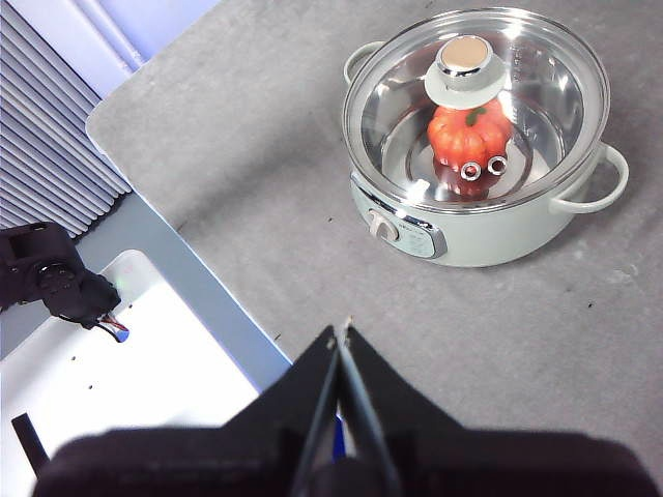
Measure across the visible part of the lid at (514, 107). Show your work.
Real size ≈ 23.9 cm
Edges: (344, 117), (608, 103)
Size in pixels = sqrt((608 - 344)^2 + (117 - 103)^2) = 264 px
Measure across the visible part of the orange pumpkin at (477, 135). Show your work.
Real size ≈ 7.9 cm
Edges: (430, 142), (510, 131)
Size in pixels = sqrt((510 - 430)^2 + (142 - 131)^2) = 81 px
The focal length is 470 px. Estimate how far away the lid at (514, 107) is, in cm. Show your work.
Distance = focal length * real size / size in pixels = 470 * 23.9 / 264 = 42.5 cm
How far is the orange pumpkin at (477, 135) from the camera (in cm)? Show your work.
Distance = focal length * real size / size in pixels = 470 * 7.9 / 81 = 45.8 cm
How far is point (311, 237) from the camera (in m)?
0.581
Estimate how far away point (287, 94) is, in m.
0.699
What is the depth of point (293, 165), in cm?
63.8
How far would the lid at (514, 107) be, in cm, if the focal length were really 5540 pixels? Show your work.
Distance = focal length * real size / size in pixels = 5540 * 23.9 / 264 = 501.5 cm
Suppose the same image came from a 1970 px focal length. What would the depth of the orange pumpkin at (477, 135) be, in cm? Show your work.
Distance = focal length * real size / size in pixels = 1970 * 7.9 / 81 = 192.1 cm
